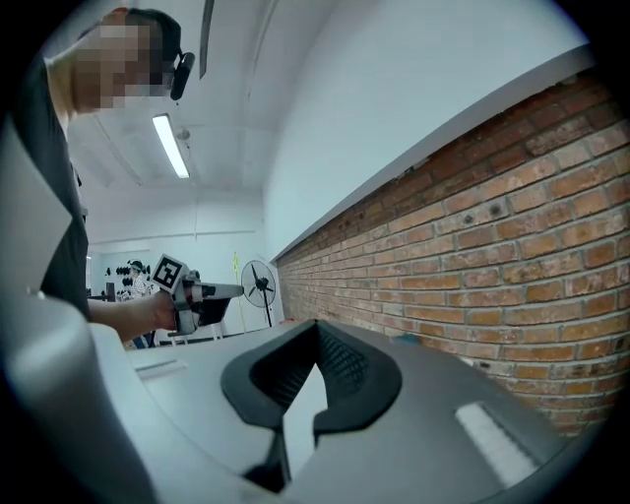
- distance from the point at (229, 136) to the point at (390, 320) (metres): 2.745
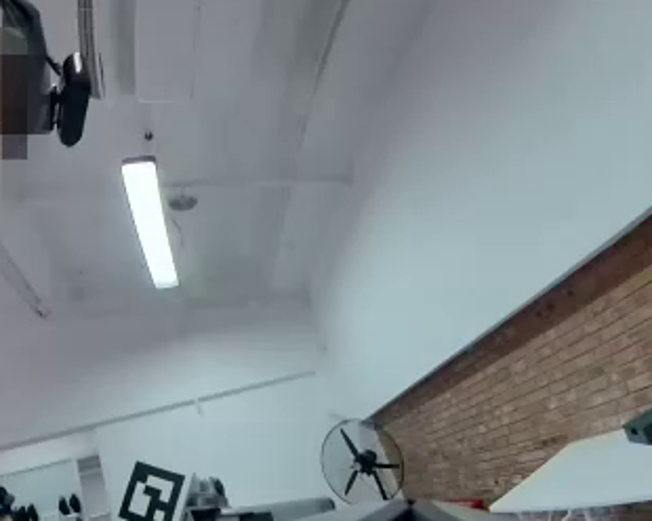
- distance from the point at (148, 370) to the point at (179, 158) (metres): 2.042
